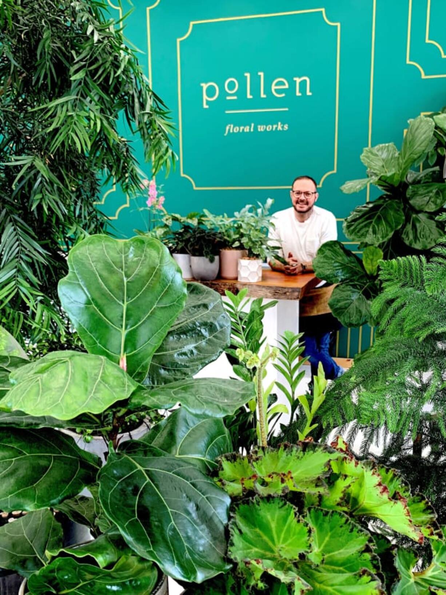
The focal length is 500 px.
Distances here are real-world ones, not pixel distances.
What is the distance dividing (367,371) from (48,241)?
2.86ft

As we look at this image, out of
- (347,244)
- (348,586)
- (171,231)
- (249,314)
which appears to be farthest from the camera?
(347,244)

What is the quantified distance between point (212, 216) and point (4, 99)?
1664 mm

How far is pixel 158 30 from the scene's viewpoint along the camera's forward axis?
14.9 feet

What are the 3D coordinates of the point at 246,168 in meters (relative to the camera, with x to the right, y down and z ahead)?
(0.21, -1.15, 4.46)

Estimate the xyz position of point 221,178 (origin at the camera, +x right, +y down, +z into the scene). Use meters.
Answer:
(-0.01, -1.08, 4.55)

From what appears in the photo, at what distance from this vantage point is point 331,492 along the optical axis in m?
0.38

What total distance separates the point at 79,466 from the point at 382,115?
4.20 m

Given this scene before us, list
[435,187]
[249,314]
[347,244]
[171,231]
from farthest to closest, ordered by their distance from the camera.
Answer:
[347,244], [171,231], [435,187], [249,314]

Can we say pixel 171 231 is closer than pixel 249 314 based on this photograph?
No

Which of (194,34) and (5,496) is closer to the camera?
(5,496)

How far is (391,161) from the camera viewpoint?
3.07ft

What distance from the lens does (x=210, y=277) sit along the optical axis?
2607 mm

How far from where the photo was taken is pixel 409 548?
385mm

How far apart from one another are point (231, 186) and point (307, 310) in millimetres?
1663

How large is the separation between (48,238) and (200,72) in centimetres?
374

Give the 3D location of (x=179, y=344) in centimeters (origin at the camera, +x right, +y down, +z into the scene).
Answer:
(-4, 4, 45)

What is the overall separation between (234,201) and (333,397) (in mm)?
4164

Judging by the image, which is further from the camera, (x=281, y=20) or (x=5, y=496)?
(x=281, y=20)

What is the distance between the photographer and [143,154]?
15.9 feet

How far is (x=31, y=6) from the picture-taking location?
103 cm

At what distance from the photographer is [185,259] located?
2615 millimetres

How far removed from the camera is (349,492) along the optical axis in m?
0.38
